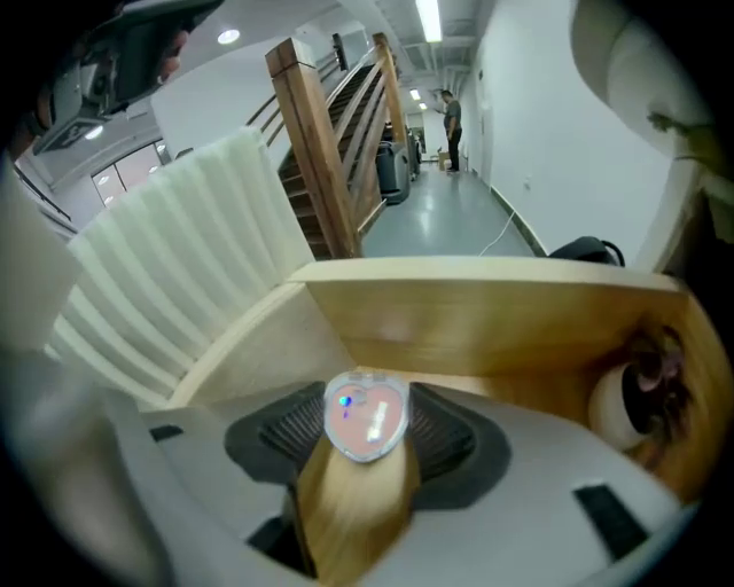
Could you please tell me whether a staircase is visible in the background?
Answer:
Yes, a staircase is visible.
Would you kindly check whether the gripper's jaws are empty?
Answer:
No, the jaws are holding a small heart-shaped item.
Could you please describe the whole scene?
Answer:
A gripper with dark, ridged fingers holds a small pink, heart-shaped case with a clear cover over a wooden surface with raised sides. A pale ribbed panel stands on the left, and a white object with something dark at its opening is on the right. Behind them, a person stands in a white-walled corridor beside a staircase with wooden posts.
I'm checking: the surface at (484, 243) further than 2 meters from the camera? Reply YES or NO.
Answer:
NO
